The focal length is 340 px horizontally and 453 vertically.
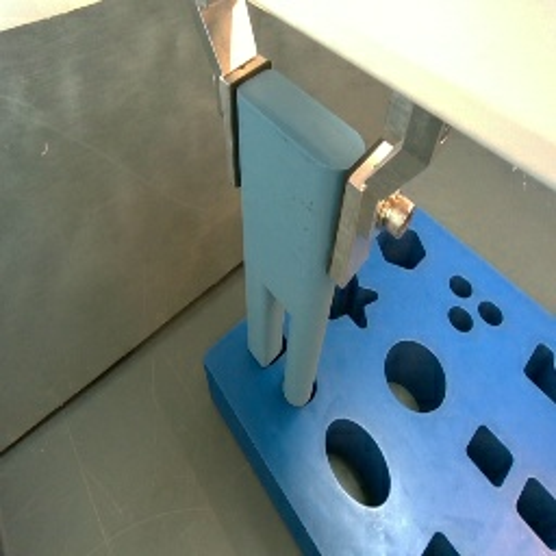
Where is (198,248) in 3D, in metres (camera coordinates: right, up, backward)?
(-0.070, 0.023, -0.326)

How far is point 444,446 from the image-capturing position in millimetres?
215

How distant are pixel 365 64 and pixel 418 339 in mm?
208

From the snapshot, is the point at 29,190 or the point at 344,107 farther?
the point at 344,107

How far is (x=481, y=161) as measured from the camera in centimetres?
45.3

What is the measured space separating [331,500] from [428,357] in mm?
112

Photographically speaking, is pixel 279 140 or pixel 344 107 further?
pixel 344 107

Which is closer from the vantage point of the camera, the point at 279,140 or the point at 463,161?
the point at 279,140

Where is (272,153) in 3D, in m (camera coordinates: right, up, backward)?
(0.000, 0.036, -0.128)

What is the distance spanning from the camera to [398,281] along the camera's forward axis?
282 mm

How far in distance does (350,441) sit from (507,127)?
0.659 feet

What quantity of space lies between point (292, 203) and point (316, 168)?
2.1 cm

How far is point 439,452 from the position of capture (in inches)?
8.40

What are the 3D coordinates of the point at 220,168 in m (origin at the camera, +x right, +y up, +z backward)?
(-0.050, 0.083, -0.334)

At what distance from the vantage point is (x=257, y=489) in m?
0.25

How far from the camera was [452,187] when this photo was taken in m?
0.43

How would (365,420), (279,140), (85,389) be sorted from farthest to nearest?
1. (85,389)
2. (365,420)
3. (279,140)

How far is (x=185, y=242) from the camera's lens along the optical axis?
319 mm

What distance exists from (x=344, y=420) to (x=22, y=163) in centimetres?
26.9

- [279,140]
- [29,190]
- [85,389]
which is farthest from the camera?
[85,389]

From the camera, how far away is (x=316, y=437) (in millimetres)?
218

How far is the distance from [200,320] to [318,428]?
0.15 metres

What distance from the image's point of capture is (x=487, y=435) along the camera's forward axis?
222 millimetres
